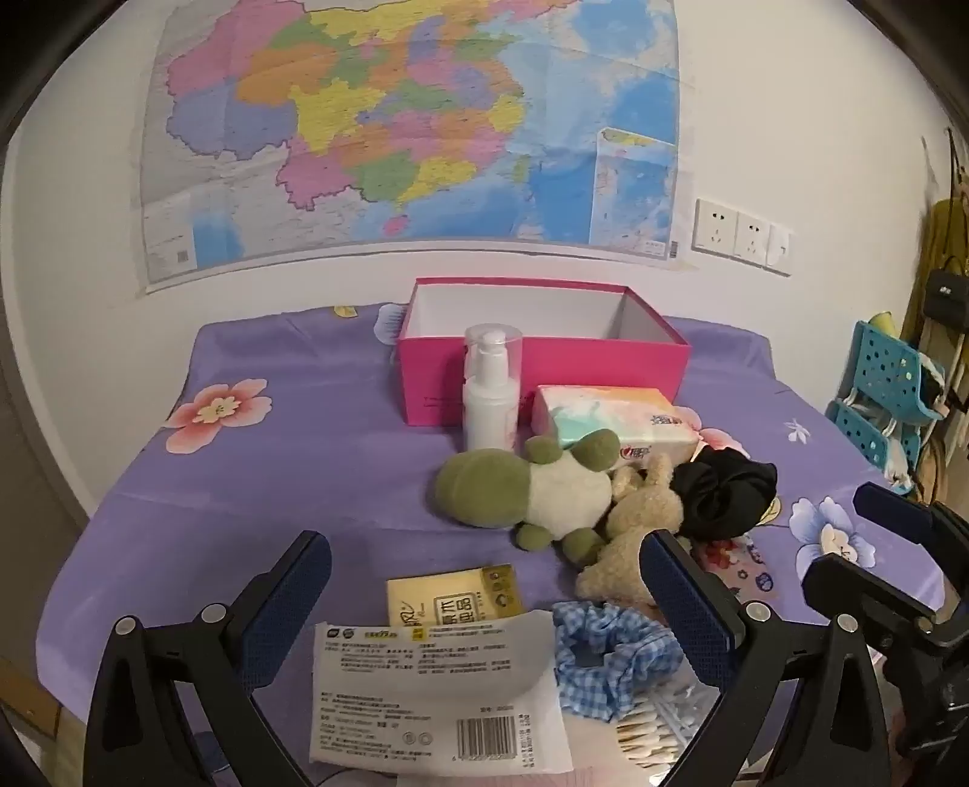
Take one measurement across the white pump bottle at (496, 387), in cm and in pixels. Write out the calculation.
Actual size: about 4.3 cm
Edges: (462, 386), (520, 388)
Size in pixels = sqrt((520 - 462)^2 + (388 - 386)^2) = 58 px
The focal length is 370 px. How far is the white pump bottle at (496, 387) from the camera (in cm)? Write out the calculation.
Depth = focal length * actual size / size in pixels = 370 * 4.3 / 58 = 27.4 cm
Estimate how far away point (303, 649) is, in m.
0.169
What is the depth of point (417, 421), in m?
0.357
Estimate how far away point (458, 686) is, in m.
0.136
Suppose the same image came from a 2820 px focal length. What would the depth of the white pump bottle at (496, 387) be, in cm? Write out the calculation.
Depth = focal length * actual size / size in pixels = 2820 * 4.3 / 58 = 209.1 cm
